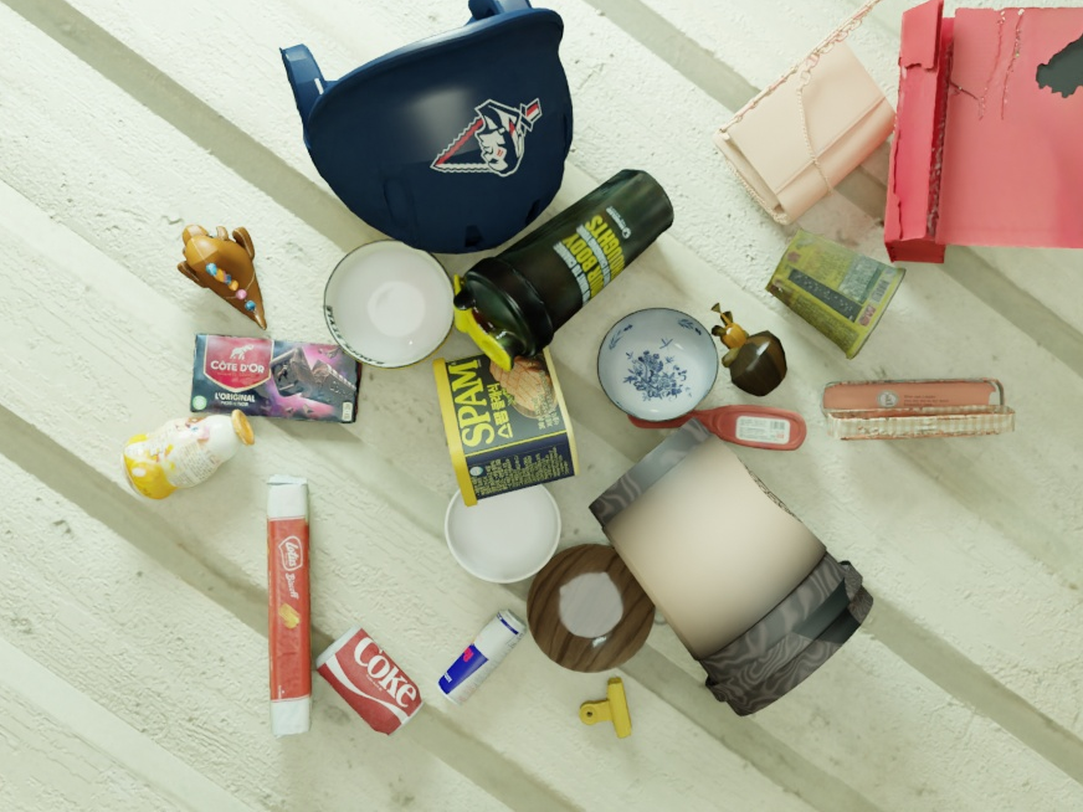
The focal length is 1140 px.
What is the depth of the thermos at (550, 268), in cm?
102.8
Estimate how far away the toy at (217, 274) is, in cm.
101.9
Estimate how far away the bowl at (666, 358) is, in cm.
107.1
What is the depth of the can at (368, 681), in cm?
104.0
